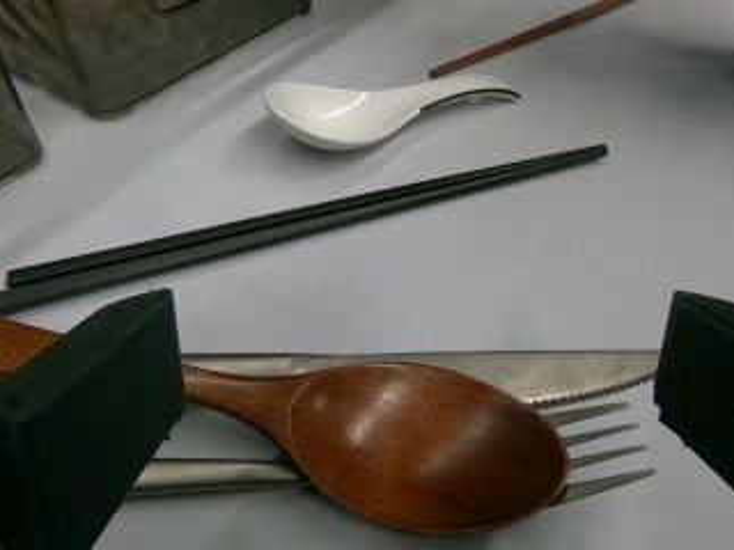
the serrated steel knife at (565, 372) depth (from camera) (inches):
5.9
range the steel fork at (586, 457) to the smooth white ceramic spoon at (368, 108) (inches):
6.1
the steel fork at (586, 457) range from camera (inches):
5.3
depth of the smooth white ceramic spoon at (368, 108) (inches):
8.4
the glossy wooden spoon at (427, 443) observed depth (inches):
4.7
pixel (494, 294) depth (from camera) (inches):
6.7
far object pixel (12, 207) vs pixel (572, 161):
pixel (572, 161)
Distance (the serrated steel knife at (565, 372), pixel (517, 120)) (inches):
5.5
